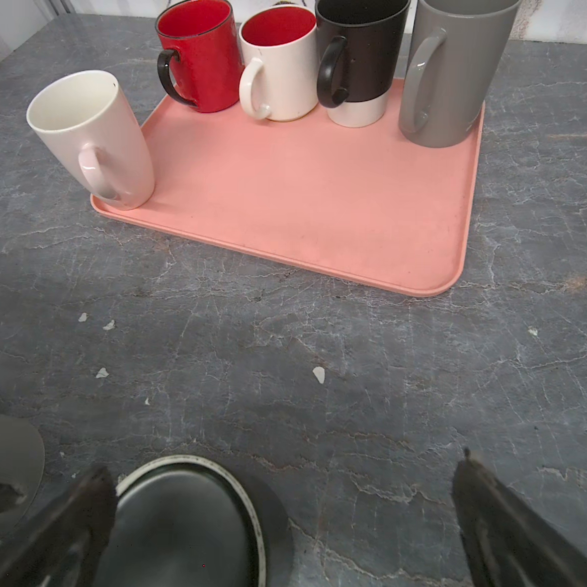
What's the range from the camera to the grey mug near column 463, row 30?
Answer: approximately 26.7 centimetres
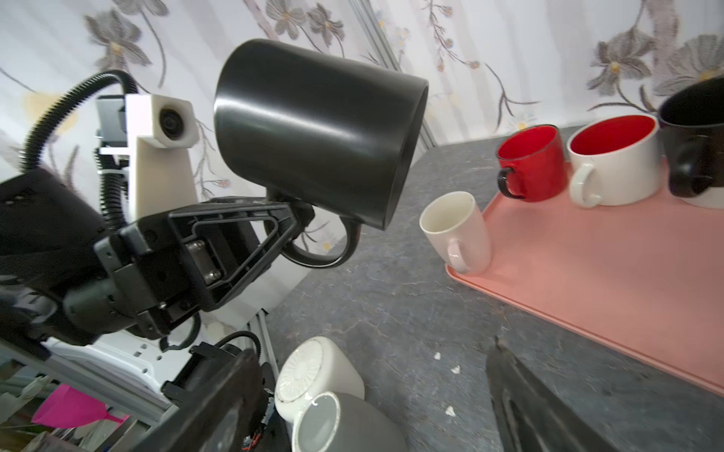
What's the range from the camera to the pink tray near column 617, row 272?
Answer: approximately 27.9 centimetres
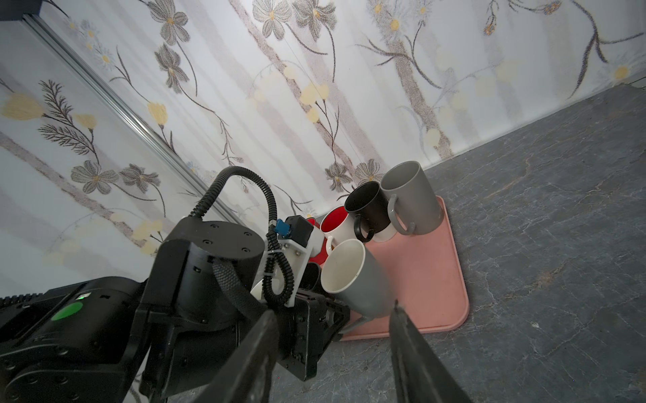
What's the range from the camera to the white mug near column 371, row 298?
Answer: approximately 32.0 centimetres
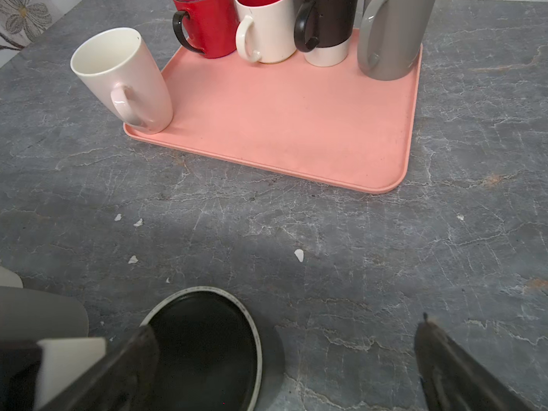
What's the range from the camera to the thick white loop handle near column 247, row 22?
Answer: approximately 34.9 centimetres
